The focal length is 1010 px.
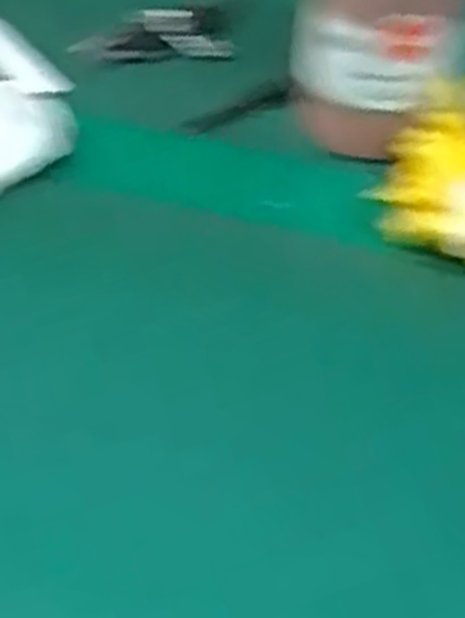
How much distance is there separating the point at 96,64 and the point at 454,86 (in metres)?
0.254

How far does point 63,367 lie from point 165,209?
0.393 feet

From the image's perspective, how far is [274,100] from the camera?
71.0 centimetres

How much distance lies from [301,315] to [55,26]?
0.428 meters

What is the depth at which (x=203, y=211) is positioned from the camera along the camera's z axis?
2.053ft

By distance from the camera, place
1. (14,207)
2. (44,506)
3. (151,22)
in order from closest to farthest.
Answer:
1. (44,506)
2. (14,207)
3. (151,22)

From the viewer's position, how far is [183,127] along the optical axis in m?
0.687

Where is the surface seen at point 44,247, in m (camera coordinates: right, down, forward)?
(-0.112, -0.036, 0.600)

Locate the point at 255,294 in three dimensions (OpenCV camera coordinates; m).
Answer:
(0.013, -0.008, 0.593)

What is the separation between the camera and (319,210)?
2.083 feet

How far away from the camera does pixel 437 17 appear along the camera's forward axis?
611mm

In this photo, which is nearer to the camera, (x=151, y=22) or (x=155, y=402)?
(x=155, y=402)

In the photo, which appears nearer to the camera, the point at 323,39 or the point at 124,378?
the point at 124,378

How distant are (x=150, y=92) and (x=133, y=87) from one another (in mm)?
13

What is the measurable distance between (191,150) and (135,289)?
0.126m

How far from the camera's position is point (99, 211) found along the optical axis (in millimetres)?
616

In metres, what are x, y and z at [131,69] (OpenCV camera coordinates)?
(-0.073, -0.171, 0.735)

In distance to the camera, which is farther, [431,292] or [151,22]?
[151,22]

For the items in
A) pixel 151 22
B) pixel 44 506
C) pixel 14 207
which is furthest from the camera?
pixel 151 22

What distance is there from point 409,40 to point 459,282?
0.150 m

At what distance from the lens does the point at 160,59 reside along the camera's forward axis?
2.439 feet

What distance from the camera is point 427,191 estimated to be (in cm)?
59.3

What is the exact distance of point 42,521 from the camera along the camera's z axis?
0.548 metres
